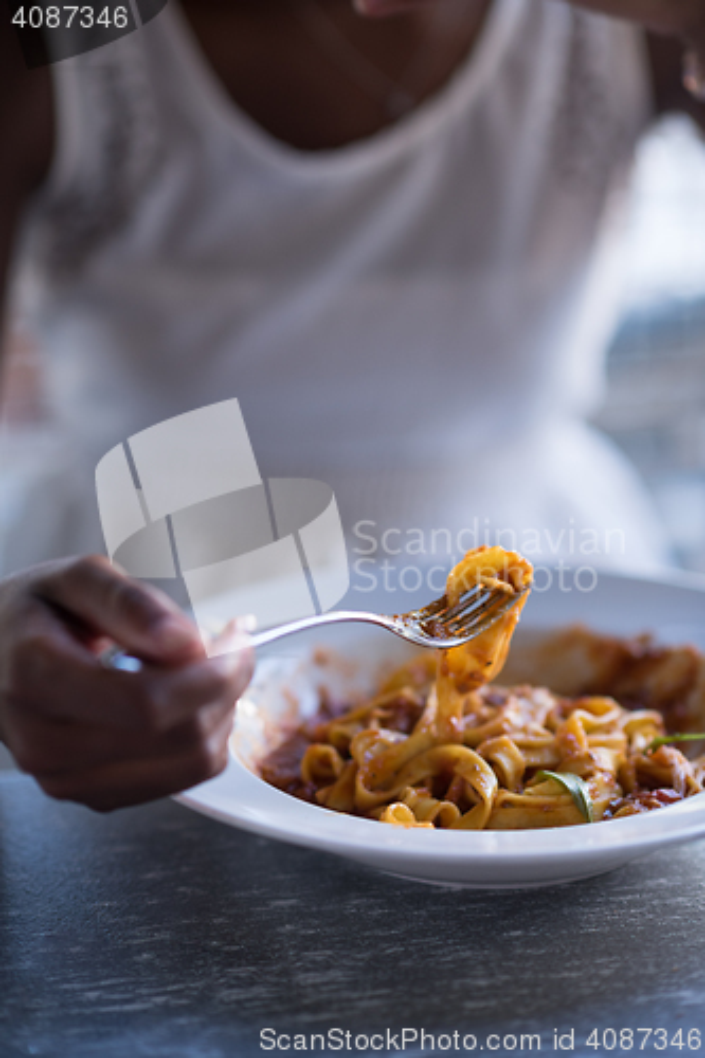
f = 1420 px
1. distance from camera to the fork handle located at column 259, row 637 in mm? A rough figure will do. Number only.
597
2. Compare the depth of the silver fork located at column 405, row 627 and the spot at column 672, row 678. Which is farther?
spot at column 672, row 678
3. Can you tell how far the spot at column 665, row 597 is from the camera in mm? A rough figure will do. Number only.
869
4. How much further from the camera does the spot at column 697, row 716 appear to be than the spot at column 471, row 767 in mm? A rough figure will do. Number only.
110
